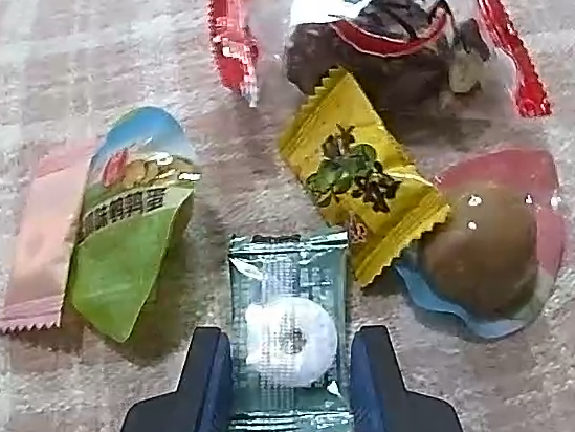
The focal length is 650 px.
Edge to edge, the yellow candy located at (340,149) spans 2.3 centimeters.
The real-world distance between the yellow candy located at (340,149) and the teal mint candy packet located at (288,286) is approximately 3.4 centimeters.
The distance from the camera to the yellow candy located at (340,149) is 14.6 centimeters.
